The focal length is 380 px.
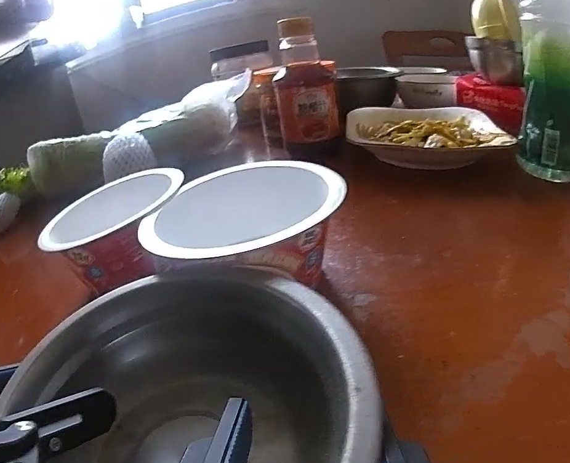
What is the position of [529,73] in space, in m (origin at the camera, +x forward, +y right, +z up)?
(0.275, 0.214, 0.158)

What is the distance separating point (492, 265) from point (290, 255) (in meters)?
0.12

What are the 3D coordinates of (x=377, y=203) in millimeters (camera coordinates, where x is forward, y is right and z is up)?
(289, 71, 23)

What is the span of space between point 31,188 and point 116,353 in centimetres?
43.8

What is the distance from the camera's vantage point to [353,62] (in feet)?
4.37

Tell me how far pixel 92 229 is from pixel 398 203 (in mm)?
236

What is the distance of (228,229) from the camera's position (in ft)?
0.80

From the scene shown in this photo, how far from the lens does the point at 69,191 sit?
462 millimetres

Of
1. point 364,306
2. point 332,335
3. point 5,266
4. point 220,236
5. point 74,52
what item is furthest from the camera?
point 74,52

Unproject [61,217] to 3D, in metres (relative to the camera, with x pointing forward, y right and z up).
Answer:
(0.248, -0.165, 0.018)

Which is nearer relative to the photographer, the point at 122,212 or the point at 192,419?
the point at 192,419

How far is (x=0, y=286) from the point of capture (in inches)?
11.71

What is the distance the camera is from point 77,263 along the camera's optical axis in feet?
0.69

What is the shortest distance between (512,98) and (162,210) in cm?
38.2

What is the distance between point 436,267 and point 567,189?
0.19m

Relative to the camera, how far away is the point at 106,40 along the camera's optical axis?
1.23 m

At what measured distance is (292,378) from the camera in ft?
0.46

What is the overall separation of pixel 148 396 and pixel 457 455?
133 mm

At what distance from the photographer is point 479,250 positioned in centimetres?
21.6

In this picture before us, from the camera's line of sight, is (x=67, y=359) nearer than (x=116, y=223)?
Yes

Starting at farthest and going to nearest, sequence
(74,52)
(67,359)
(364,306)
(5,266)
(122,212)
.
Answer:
(74,52) > (5,266) > (122,212) > (364,306) > (67,359)

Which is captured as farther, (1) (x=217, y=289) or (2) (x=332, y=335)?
(1) (x=217, y=289)

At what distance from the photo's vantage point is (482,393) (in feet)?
0.43
